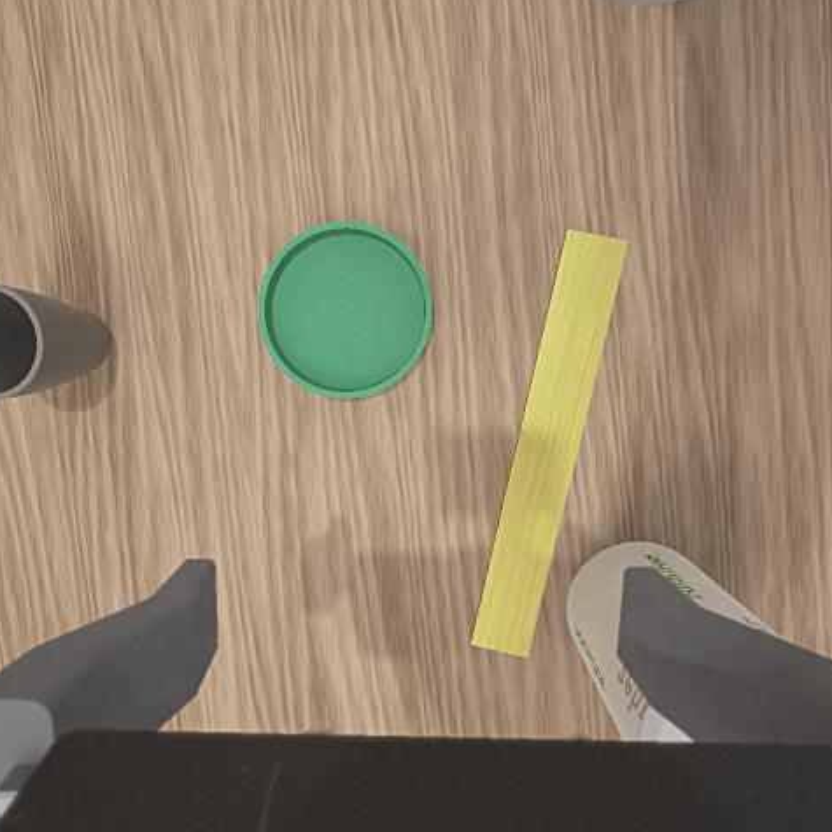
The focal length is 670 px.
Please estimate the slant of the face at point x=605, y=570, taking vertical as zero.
0 degrees
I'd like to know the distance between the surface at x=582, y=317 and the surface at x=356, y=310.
105 millimetres
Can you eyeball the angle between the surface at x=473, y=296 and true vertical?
90 degrees
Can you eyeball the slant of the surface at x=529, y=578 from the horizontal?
0 degrees
